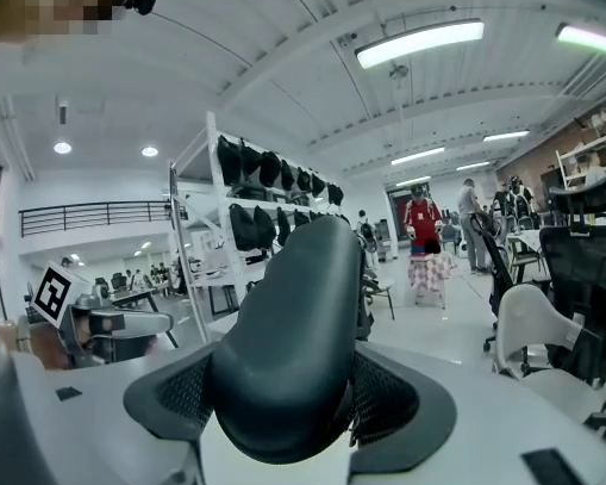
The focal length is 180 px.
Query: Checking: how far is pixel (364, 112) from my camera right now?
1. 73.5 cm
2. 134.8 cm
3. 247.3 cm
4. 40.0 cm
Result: 3
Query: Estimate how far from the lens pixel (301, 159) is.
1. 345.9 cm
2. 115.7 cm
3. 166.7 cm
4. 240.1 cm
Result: 1
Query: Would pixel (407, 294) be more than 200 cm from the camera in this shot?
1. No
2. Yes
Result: 2
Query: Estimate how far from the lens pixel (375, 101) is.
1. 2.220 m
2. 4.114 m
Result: 1
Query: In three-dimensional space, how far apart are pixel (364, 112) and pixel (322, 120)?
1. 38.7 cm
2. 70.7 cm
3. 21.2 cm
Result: 2
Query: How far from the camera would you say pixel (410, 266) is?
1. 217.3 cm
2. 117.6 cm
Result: 1
